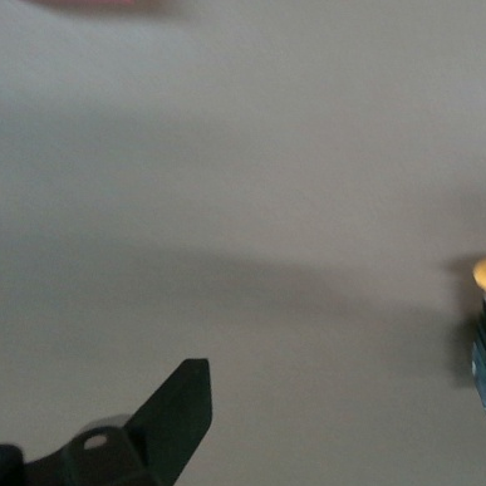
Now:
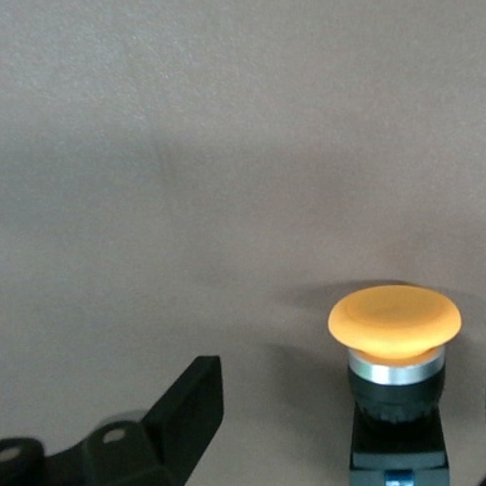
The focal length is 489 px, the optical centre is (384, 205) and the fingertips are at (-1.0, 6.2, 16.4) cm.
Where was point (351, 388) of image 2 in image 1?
[485, 315]
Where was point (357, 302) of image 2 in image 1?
out of view
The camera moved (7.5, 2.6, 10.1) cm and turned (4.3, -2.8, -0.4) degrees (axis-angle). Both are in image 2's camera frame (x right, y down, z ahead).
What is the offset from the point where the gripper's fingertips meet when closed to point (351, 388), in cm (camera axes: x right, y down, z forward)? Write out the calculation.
Match in image 1: (485, 315)
Lens distortion: small
Corrected for the turn = (485, 315) rotated by (-4.3, 2.8, 0.4) degrees = (512, 357)
Parallax in x = 512 − 351 = 161 px
Pixels from centre = 512 − 384 = 128 px
Depth = (focal length × move right − pixels from centre × move ahead) / parallax = (489 × 7.5 − 128 × 10.1) / 161 = (3667.5 − 1292.8) / 161 = 2374.7 / 161 = 14.7 cm
Right of the camera = (x − centre x) × depth / focal length = (351 − 384) × 14.7 / 489 = -1.0 cm
Down from the camera = (y − centre y) × depth / focal length = (388 − 205) × 14.7 / 489 = 5.5 cm
Offset = (right, down, depth) − fingertips = (-1.0, 5.5, 14.7) − (-1.0, 6.2, 16.4) = (0.0, -0.7, -1.7) cm
Between the fingers? yes
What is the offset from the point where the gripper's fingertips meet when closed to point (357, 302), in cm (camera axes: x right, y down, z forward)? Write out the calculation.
Match in image 1: out of view, so can't triangulate
Depth by eye ≈ 14.7 cm
Right of the camera = (x − centre x) × depth / focal length = (357 − 384) × 14.7 / 489 = -0.8 cm
Down from the camera = (y − centre y) × depth / focal length = (302 − 205) × 14.7 / 489 = 2.9 cm
Offset = (right, down, depth) − fingertips = (-0.8, 2.9, 14.7) − (-1.0, 6.2, 16.4) = (0.2, -3.3, -1.7) cm
Between the fingers? no
